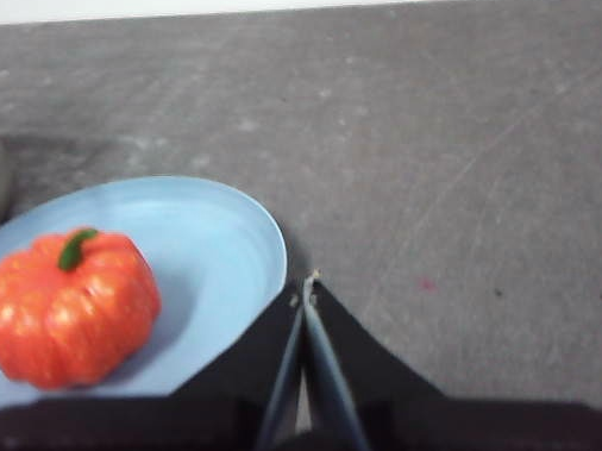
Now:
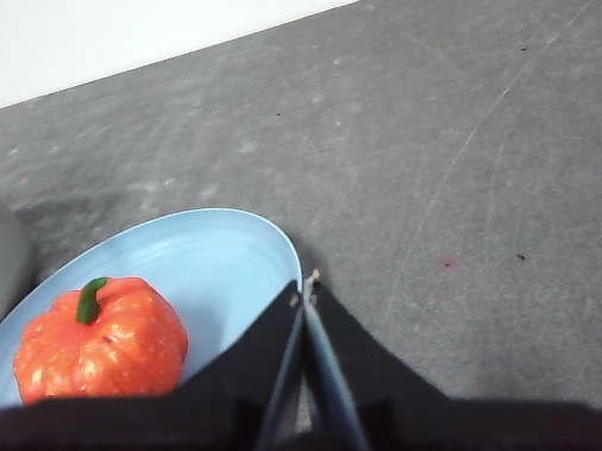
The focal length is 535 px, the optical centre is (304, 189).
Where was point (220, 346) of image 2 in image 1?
[192, 319]
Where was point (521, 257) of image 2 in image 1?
[498, 294]
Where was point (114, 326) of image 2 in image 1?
[95, 280]
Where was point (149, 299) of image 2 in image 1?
[133, 259]
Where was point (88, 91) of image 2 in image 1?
[90, 29]
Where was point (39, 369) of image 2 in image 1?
[11, 306]
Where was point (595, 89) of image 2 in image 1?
[594, 147]
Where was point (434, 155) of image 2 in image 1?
[431, 176]
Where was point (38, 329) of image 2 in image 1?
[15, 266]
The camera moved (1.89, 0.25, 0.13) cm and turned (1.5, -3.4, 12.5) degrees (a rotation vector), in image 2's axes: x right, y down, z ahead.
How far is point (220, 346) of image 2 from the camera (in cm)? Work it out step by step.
Match in image 1: (192, 319)
Lens distortion: small
With the camera's turn undone = (192, 319) rotated by (-1.5, 3.4, -12.5) degrees = (256, 350)
Shift in x = 256 - 220 = 36 px
Pixels from centre = 256 - 304 = -48 px
Depth = (focal length * move right - pixels from centre * move ahead) / shift = (535 * 1.89 - (-48) * 0.13) / 36 = (1011.15 - (-6.24)) / 36 = 1017.39 / 36 = 28.3 cm
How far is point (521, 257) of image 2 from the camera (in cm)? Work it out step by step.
Match in image 1: (498, 294)
Lens distortion: small
With the camera's turn undone = (498, 294) rotated by (-1.5, 3.4, -12.5) degrees = (556, 262)
Shift in x = 556 - 521 = 35 px
Pixels from centre = 556 - 304 = 252 px
Depth = (focal length * move right - pixels from centre * move ahead) / shift = (535 * 1.89 - 252 * 0.13) / 35 = (1011.15 - 32.76) / 35 = 978.39 / 35 = 28.0 cm
